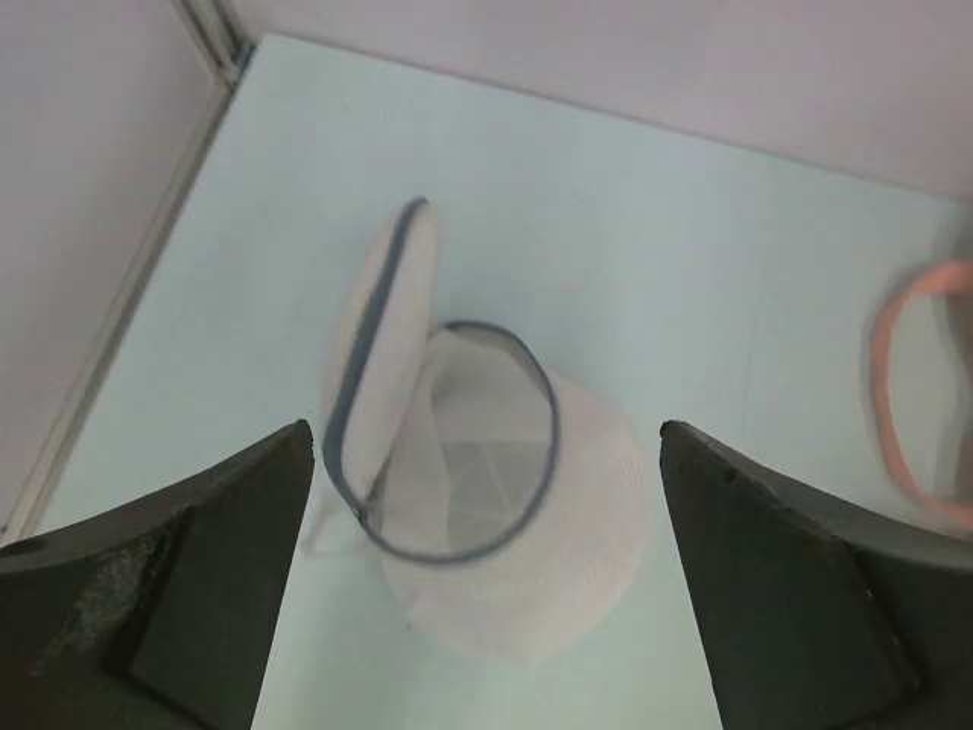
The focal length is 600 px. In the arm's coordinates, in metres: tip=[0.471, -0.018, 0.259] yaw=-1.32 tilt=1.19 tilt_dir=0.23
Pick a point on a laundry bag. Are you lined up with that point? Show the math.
Laundry bag: pixel (511, 525)
Where the gripper would land if it went straight down: (478, 513)
Error right in the picture ~ 0.021 m
Error up in the picture ~ -0.007 m
Picture right, in the arm's axes = (cos(yaw), sin(yaw)) = (cos(-1.32), sin(-1.32)) = (0.248, -0.969)
Picture up, in the arm's axes = (-sin(yaw), cos(yaw)) = (0.969, 0.248)
Move = error right * picture right + error up * picture up = 0.021 * (0.248, -0.969) + (-0.007) * (0.969, 0.248) = (-0.002, -0.022) m
Goal = tip + move = (0.471, -0.018) + (-0.002, -0.022) = (0.469, -0.040) m
Distance to move = sqrt((-0.002)**2 + (-0.022)**2) = 0.022 m
Lined up (within 0.02 m)? 0.022 >= 0.02, so no
